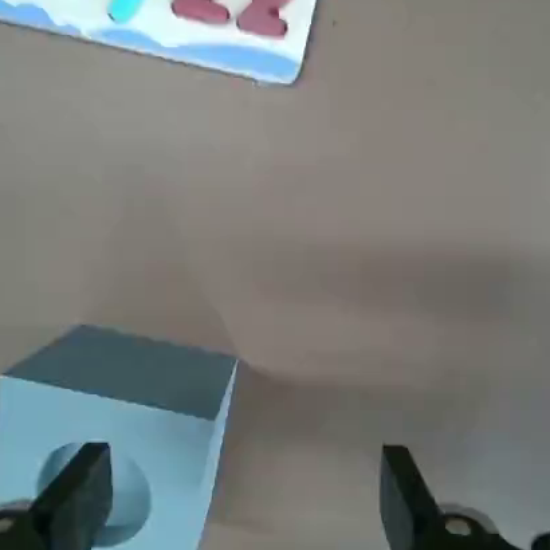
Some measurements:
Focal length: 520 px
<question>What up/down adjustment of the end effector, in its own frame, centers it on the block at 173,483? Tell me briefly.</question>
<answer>Just 37 millimeters down.</answer>
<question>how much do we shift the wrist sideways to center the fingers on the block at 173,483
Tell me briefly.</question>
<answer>Looks like 35 millimeters to the left.</answer>
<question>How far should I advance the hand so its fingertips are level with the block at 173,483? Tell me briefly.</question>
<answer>About 54 millimeters along the axis.</answer>
